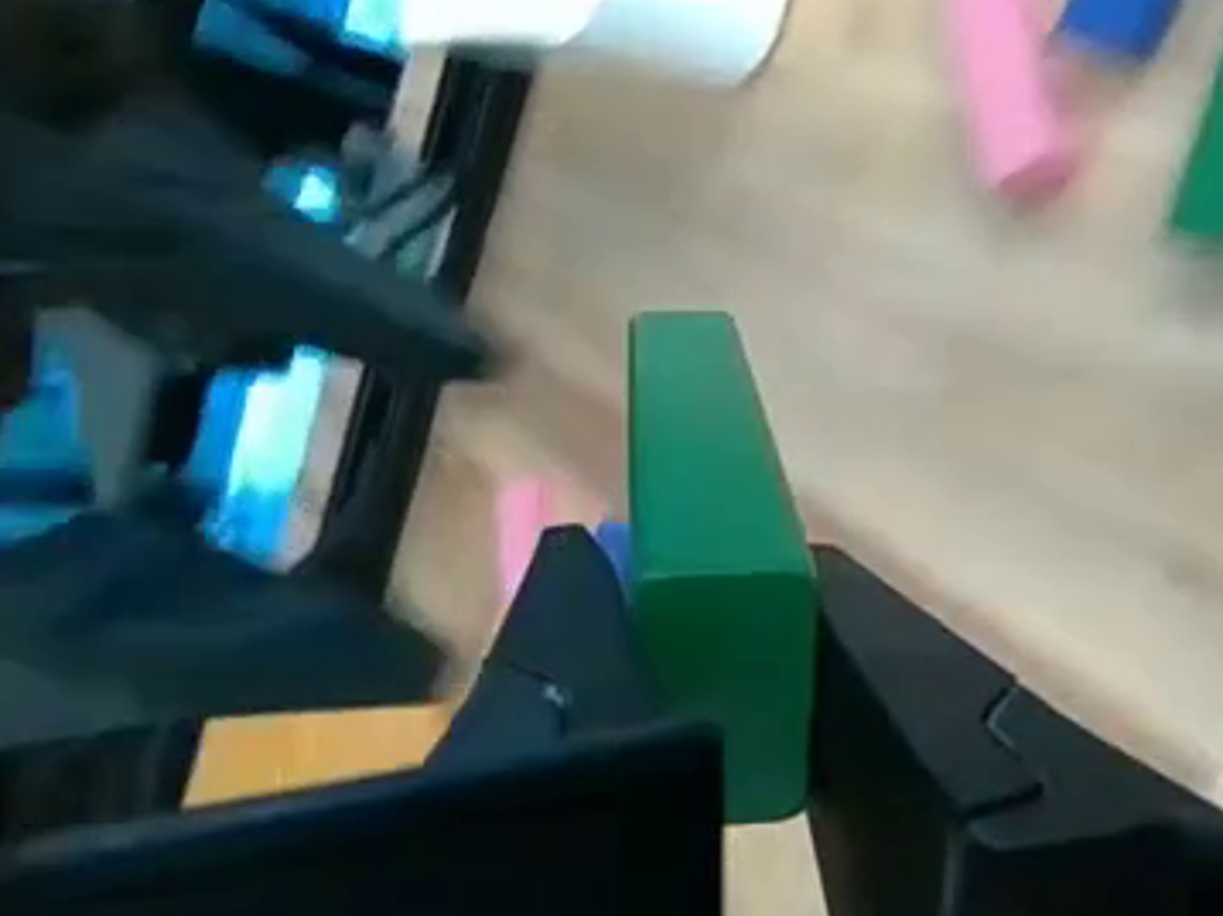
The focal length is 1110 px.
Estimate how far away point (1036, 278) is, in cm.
31.9
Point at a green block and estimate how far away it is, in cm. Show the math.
Location: (715, 555)
Edge pixels: (626, 567), (811, 567)
Size in the image = 811 - 626 = 185 px
True size ≈ 1.5 cm
Distance = focal length × true size / size in the image = 1110 × 1.5 / 185 = 9.0 cm
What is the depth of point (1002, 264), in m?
0.33
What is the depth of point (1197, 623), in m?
0.27
